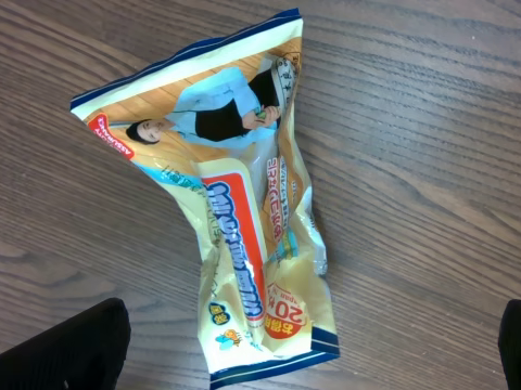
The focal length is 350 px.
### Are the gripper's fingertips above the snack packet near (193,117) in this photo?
No.

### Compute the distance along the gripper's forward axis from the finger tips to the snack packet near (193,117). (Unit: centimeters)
10.4 centimeters forward.

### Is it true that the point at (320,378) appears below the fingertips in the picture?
Yes.

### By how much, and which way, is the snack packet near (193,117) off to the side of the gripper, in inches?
2.2 inches to the left.

